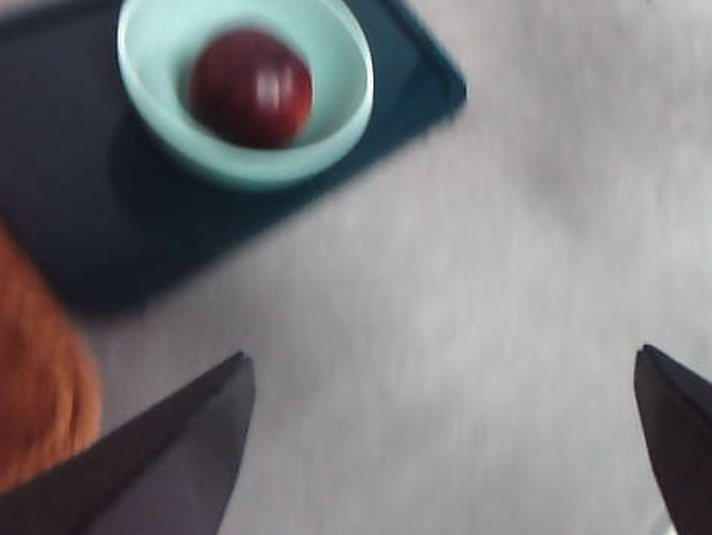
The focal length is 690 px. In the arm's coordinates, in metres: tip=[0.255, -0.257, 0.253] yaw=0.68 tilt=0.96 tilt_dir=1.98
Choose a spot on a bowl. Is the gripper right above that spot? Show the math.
Bowl: at (336, 43)
Spot straight below the gripper: (260, 527)
Gap right in the picture ≈ 0.000 m
Gap up in the picture ≈ 0.240 m
Picture right, in the arm's axes = (cos(yaw), sin(yaw)) = (cos(0.68), sin(0.68)) = (0.778, 0.629)
Picture up, in the arm's axes = (-sin(yaw), cos(yaw)) = (-0.629, 0.778)
Move = gap right × picture right + gap up × picture up = 0.000 × (0.778, 0.629) + 0.240 × (-0.629, 0.778) = (-0.151, 0.187) m
Target = tip + move = (0.255, -0.257) + (-0.151, 0.187) = (0.104, -0.070) m
Length of the move = √((-0.151)² + 0.187²) = 0.240 m
Lined up (within 0.02 m)? 0.240 ≥ 0.02, so no
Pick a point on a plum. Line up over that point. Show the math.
Plum: at (251, 88)
Spot straight below the gripper: (260, 527)
Gap right in the picture ≈ -0.040 m
Gap up in the picture ≈ 0.183 m
Picture right, in the arm's axes = (cos(yaw), sin(yaw)) = (cos(0.68), sin(0.68)) = (0.778, 0.629)
Picture up, in the arm's axes = (-sin(yaw), cos(yaw)) = (-0.629, 0.778)
Move = gap right × picture right + gap up × picture up = -0.040 × (0.778, 0.629) + 0.183 × (-0.629, 0.778) = (-0.146, 0.117) m
Target = tip + move = (0.255, -0.257) + (-0.146, 0.117) = (0.109, -0.140) m
Length of the move = √((-0.146)² + 0.117²) = 0.187 m
Already lined up (within 0.02 m)? 0.187 ≥ 0.02, so no
